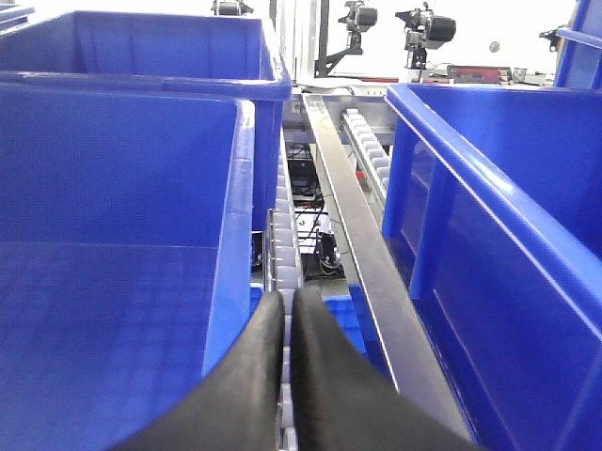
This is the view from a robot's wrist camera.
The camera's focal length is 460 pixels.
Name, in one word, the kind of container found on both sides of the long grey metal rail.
Bins
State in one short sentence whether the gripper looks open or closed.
The gripper looks closed, with its dark, blurry fingertips close together.
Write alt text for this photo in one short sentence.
Blue plastic bins stand on either side of a grey metal rail with roller tracks.
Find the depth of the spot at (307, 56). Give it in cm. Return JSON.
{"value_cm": 226.9}
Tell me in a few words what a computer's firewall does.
Filters network traffic
